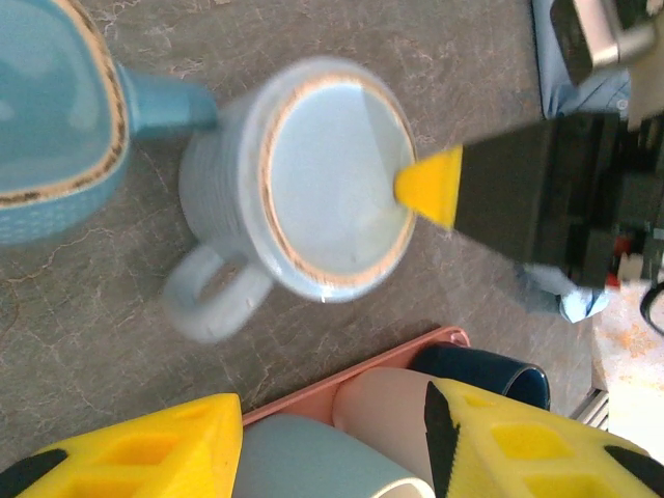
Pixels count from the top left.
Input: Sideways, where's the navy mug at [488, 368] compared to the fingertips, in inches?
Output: 4.5 in to the right
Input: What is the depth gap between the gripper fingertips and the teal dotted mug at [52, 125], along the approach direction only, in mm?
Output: approximately 25 mm
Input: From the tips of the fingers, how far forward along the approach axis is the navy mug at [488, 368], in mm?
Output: approximately 163 mm
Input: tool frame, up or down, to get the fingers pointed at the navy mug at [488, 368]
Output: down
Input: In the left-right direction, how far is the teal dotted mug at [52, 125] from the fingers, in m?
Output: 0.064 m to the left
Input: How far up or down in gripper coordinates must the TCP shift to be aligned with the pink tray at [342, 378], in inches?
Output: 5.1 in down
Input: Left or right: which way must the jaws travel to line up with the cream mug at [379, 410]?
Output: right
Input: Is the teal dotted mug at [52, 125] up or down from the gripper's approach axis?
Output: up
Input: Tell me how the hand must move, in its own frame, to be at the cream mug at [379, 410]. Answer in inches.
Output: 1.2 in to the right, 5.2 in down, 4.7 in forward
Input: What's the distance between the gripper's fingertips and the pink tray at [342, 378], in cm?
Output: approximately 19.3 cm
